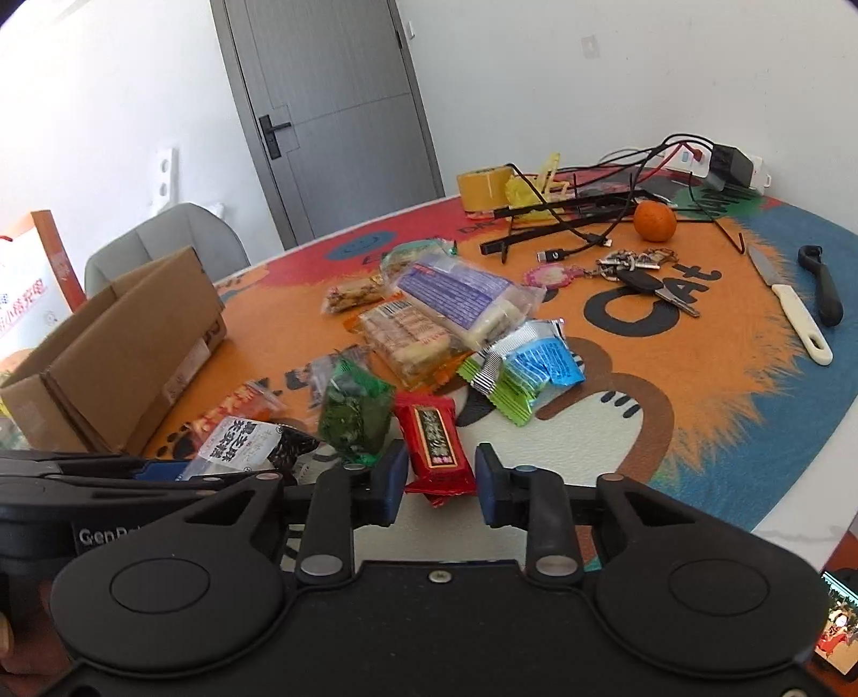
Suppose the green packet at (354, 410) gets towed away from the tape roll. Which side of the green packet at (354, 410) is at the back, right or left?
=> right
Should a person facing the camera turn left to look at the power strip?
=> yes
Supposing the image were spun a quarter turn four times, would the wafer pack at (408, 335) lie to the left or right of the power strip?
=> left
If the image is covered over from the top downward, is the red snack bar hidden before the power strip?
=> no
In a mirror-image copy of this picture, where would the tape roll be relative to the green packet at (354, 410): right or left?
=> left
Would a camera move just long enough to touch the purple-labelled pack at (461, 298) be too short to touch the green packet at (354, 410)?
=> no
